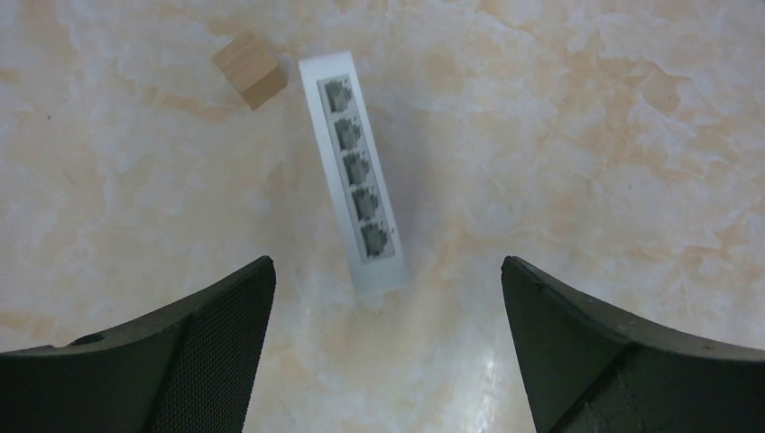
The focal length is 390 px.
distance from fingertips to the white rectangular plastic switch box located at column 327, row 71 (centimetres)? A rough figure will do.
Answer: 8 cm
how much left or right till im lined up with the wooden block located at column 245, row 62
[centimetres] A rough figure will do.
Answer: Left by 7 cm
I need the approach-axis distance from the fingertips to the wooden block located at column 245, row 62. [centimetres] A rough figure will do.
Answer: 11 cm
